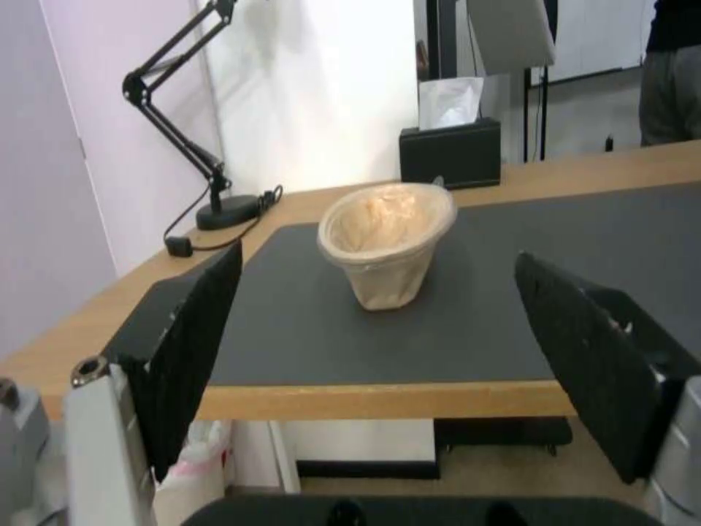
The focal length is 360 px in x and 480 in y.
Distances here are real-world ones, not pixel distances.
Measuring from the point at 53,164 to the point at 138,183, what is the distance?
19.0cm

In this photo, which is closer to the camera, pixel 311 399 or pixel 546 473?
pixel 311 399

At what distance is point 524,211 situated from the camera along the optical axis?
0.56 metres

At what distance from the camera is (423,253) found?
1.105 ft

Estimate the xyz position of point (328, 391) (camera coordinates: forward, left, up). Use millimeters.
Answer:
(305, 18, -81)

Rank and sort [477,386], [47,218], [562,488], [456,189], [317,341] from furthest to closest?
[562,488]
[47,218]
[456,189]
[317,341]
[477,386]

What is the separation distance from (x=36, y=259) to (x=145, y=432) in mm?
1050

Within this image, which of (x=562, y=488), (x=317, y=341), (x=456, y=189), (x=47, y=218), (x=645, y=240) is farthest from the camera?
(x=562, y=488)

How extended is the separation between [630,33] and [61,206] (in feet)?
10.72

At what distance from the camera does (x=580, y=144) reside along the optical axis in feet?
8.91

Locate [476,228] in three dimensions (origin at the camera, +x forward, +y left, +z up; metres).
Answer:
(0.533, -0.190, 0.041)

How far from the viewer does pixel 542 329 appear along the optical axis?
110 mm

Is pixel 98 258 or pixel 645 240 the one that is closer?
pixel 645 240

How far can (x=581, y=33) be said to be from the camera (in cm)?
248.6

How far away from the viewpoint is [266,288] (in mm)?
478

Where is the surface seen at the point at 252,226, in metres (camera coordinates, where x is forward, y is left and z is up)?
(0.724, 0.199, 0.059)

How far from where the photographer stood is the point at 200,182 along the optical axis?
3.109 feet

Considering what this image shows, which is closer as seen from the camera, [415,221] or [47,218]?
[415,221]

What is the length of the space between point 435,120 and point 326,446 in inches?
35.32

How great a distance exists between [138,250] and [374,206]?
0.85 meters

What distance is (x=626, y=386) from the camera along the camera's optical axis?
0.08 metres

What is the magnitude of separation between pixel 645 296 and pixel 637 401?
34.6 centimetres

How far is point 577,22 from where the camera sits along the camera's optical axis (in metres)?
2.48
